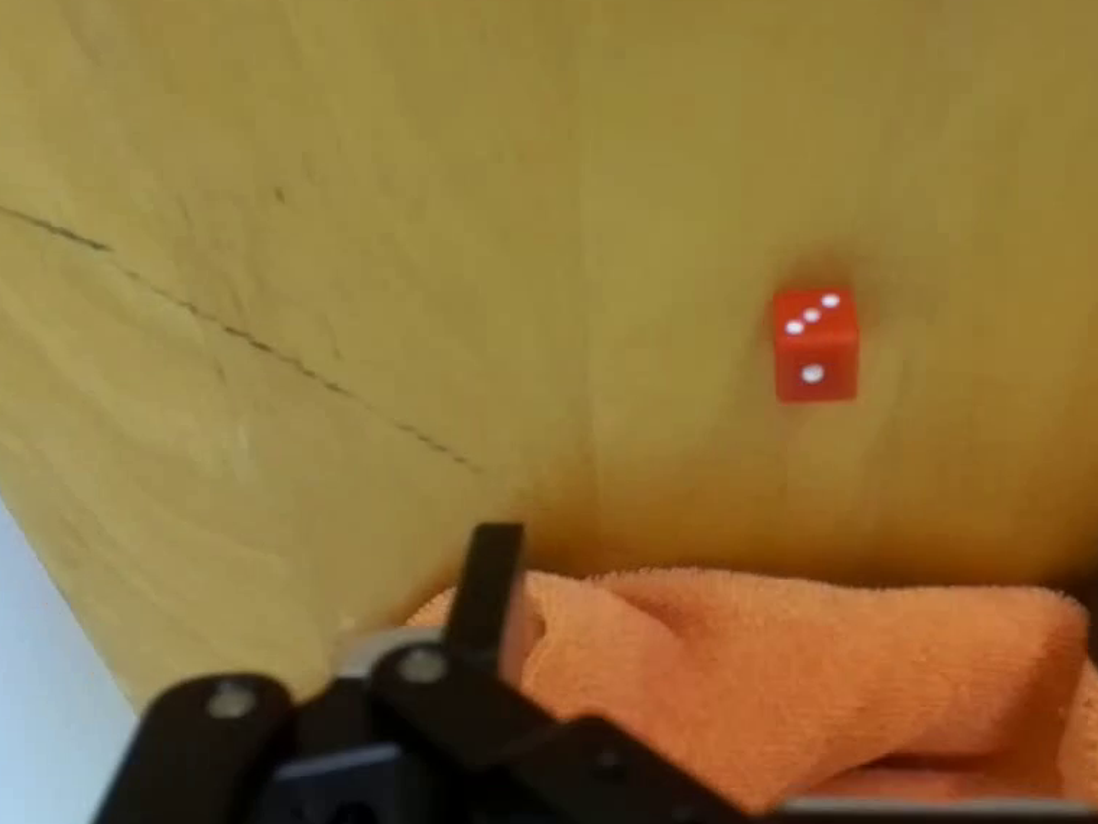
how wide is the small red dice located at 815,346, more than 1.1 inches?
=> no
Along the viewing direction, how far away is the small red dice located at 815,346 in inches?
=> 7.7
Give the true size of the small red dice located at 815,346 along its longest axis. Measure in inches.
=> 0.9
